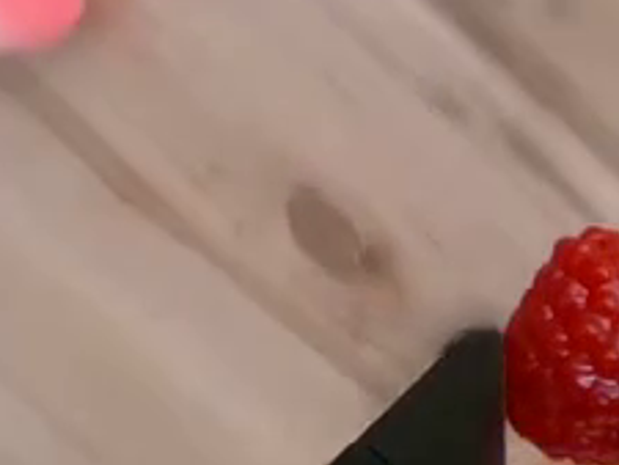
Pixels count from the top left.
**For this photo, is the red raspberry @ (595, 348) or pixel (155, 23) closer to the camera?**
The red raspberry @ (595, 348).

**If I'm looking through this camera, how far away is pixel (31, 155)? Answer in inches.**
10.5 in.

**What's the distance to pixel (64, 1) from the camera position? Answer in inches.**
9.1 in.

**Checking: how far is the red raspberry @ (595, 348) from pixel (114, 9)? Answer in inches.**
7.1 in.

**How far into the scene is pixel (381, 111), counting from the camera? Answer in inches.**
8.9 in.

**dist pixel (31, 155) to pixel (381, 111)? Answer in inches.**
4.0 in.

**If I'm looking through this camera, how far away is pixel (114, 9)? Answer in inches.**
9.5 in.

**Tell me the distance between pixel (276, 433) and pixel (64, 1). Answer in inches.**
5.2 in.

